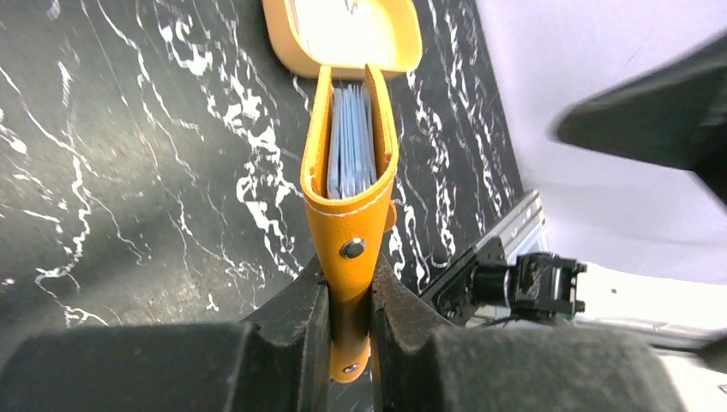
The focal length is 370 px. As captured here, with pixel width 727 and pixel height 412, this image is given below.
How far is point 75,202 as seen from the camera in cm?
24.2

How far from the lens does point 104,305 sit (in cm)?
24.9

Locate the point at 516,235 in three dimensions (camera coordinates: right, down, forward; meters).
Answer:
(0.290, 0.047, 0.671)

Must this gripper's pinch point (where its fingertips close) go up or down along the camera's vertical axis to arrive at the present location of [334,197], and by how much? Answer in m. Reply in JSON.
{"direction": "up", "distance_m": 0.021}

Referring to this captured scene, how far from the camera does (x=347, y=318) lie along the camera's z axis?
11.4cm

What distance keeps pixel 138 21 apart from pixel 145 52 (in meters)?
0.023

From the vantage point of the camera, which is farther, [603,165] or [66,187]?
[603,165]

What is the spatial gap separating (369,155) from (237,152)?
245 mm

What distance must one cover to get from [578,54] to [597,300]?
407mm

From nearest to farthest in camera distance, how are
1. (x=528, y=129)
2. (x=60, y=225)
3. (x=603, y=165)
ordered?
(x=60, y=225)
(x=603, y=165)
(x=528, y=129)

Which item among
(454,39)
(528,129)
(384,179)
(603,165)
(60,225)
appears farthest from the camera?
(528,129)

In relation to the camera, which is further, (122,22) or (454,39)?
(454,39)

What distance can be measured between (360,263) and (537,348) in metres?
0.069

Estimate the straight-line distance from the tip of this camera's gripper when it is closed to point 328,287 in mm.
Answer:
48

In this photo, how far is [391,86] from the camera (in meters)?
0.465

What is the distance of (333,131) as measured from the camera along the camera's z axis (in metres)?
0.110

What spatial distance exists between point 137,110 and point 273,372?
0.937ft

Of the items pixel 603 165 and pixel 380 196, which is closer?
pixel 380 196

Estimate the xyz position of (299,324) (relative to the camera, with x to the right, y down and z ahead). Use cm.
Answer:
(-1.1, 2.3, 7.4)

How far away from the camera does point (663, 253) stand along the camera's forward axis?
0.627 metres

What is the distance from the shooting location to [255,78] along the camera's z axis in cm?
33.8

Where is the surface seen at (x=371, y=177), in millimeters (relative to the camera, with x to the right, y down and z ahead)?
(4, -9, 98)

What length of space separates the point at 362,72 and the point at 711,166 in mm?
306

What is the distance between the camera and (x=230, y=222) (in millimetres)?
313

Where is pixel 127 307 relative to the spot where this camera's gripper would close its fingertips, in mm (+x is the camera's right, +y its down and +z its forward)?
(-159, 51, 108)

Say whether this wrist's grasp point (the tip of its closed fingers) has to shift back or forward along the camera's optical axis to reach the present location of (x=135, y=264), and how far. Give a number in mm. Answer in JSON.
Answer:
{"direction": "forward", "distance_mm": 114}

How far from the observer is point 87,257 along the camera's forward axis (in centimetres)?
24.4
